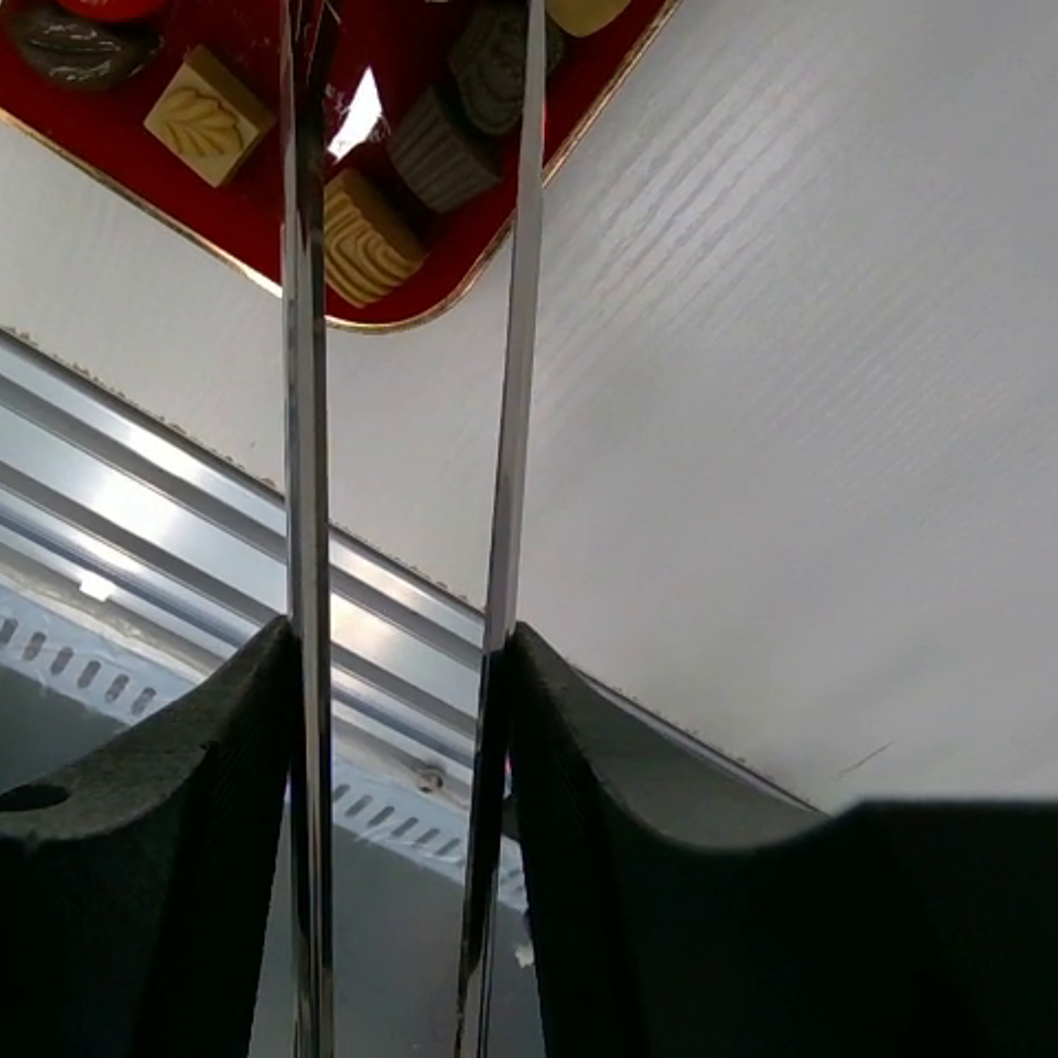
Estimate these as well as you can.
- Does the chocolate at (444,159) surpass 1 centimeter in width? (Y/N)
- Y
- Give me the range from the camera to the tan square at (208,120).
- roughly 19.1 centimeters
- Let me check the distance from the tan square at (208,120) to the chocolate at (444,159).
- roughly 5.3 centimeters
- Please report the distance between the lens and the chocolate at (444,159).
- roughly 19.0 centimeters
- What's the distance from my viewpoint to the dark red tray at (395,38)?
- roughly 19.1 centimeters
